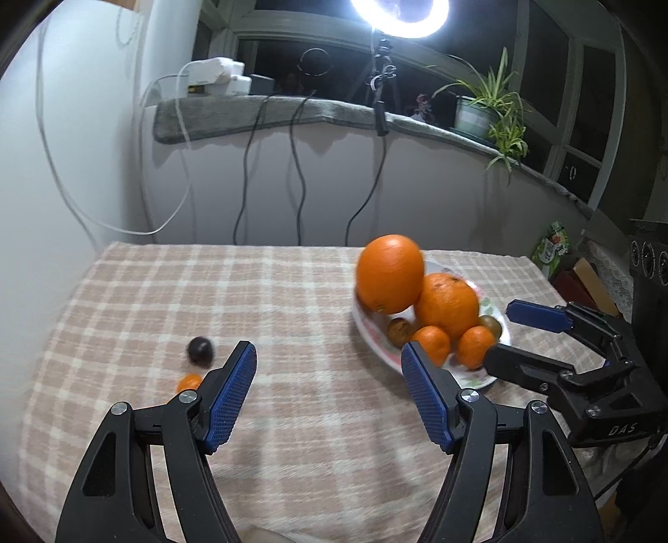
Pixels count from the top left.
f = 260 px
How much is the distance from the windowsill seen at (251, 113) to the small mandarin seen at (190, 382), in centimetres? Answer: 41.3 cm
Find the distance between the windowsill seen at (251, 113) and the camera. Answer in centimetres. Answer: 36.0 cm
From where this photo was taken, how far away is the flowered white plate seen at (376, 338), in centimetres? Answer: 20.9 cm
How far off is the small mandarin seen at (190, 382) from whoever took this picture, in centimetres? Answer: 15.8 cm
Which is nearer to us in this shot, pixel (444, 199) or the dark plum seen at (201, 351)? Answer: The dark plum seen at (201, 351)
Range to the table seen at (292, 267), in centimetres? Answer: 30.9 cm
